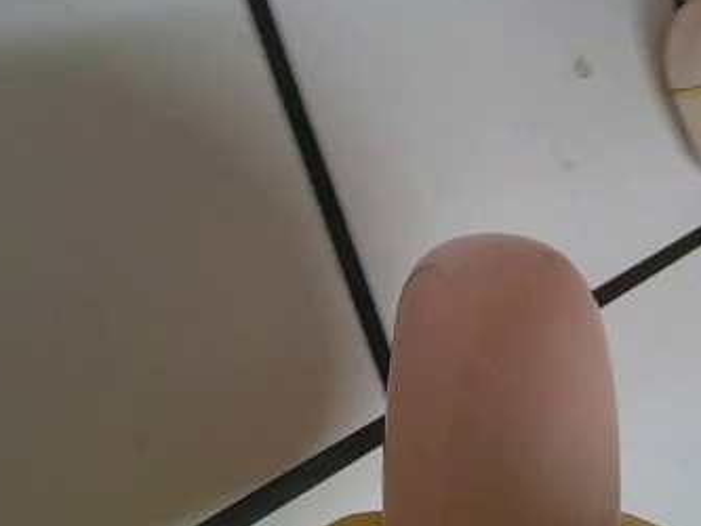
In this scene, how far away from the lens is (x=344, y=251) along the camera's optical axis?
0.123 meters

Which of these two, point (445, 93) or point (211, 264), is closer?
point (211, 264)

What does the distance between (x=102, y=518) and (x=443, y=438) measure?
0.185 ft

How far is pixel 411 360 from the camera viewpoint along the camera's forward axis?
0.068m

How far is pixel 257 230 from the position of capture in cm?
11.7

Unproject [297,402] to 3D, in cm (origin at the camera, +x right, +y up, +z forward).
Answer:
(-0.7, -1.9, 11.8)

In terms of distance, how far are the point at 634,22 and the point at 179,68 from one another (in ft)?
0.319

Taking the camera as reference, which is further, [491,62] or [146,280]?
[491,62]

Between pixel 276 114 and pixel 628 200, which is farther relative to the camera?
pixel 628 200

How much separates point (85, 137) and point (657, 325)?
0.111 metres

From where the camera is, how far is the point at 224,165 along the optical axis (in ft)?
0.377

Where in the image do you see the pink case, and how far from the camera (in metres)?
[495, 470], 0.062 metres

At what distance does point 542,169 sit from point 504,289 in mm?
83

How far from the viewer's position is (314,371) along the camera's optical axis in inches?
4.71

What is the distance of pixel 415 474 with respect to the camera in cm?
6.5

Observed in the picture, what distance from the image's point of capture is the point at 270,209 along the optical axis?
118 millimetres

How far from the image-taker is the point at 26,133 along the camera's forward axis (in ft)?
0.335

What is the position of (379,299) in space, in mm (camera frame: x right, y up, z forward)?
(5, -6, 126)
